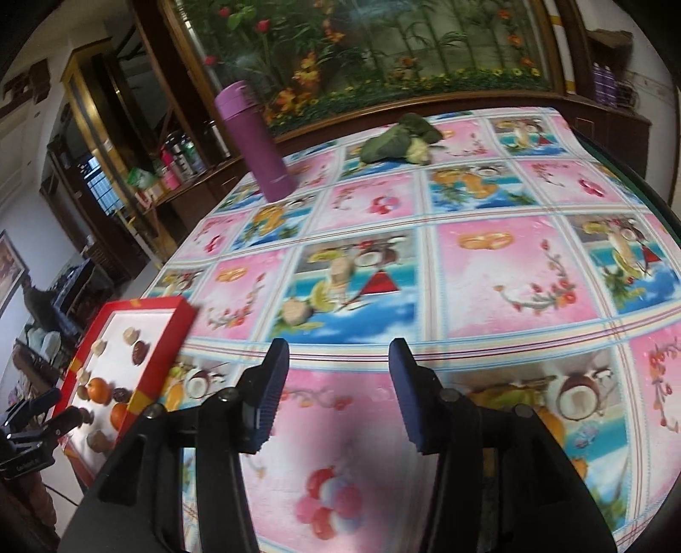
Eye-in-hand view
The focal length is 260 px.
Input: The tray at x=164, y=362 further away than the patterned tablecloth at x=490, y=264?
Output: Yes
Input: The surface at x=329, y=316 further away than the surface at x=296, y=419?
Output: Yes
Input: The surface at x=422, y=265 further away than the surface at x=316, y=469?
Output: Yes
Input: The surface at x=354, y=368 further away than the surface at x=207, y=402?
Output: Yes
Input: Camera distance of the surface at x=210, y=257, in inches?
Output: 15.1 inches
